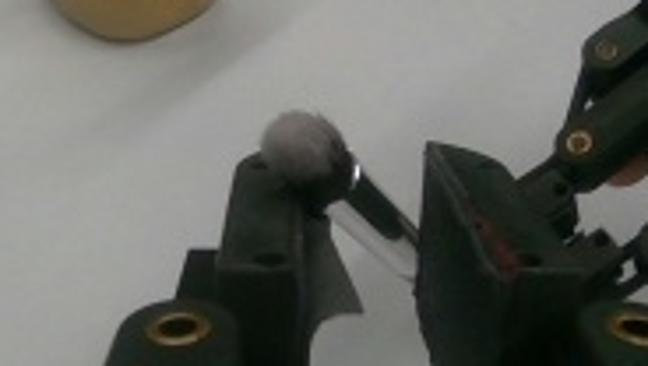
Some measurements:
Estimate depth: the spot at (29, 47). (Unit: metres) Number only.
0.321
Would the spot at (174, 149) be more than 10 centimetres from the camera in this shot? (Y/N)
Y
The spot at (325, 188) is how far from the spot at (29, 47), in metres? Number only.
0.267
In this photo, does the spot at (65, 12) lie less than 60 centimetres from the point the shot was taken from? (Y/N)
Y
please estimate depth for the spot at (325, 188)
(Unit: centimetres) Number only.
9.4
